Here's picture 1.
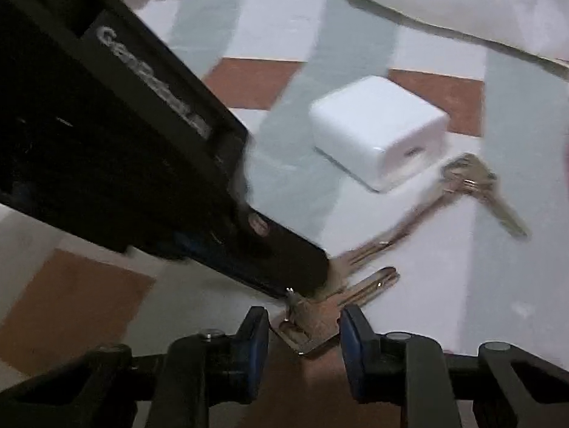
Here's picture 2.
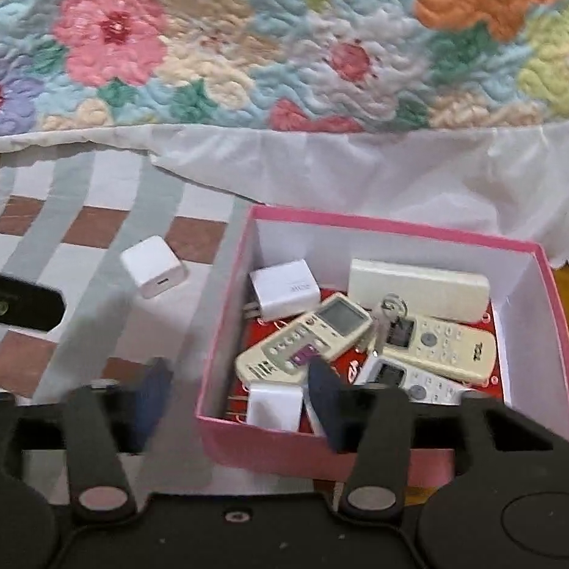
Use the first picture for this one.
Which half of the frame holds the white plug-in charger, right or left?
right

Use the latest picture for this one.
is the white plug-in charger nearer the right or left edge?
left

